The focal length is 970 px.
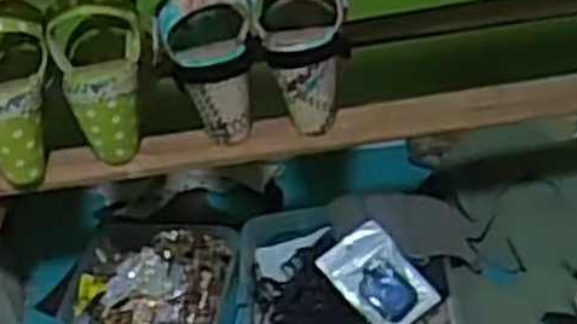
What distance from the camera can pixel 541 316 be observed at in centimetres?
96.1

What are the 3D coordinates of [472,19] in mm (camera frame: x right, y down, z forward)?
(184, -144, 990)

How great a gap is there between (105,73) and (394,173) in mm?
477

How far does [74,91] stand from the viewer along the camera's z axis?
756 mm

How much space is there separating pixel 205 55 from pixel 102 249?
0.297 m

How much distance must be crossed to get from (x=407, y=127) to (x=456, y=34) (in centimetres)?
22.0

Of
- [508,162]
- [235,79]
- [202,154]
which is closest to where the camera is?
[235,79]

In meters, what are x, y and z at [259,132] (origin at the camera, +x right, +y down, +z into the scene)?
(-0.025, -0.025, 0.821)

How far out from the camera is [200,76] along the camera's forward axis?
748 millimetres

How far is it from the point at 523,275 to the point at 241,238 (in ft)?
0.925

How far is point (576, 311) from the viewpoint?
0.932 m

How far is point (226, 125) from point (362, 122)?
0.371 ft

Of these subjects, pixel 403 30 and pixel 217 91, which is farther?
pixel 403 30

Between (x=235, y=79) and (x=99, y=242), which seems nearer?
(x=235, y=79)

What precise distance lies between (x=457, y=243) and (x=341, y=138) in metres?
0.248

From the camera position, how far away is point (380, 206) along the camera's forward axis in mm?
1002

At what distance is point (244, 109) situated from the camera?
78.9 cm

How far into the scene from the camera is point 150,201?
3.813 ft

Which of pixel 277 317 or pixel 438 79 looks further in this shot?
pixel 438 79

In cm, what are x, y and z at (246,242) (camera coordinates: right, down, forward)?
(-4.4, 8.4, 101.5)

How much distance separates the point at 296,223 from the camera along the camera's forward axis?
102.2 centimetres

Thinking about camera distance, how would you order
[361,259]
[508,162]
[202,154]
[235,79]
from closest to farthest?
[235,79], [202,154], [361,259], [508,162]

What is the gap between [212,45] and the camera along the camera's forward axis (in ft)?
2.610
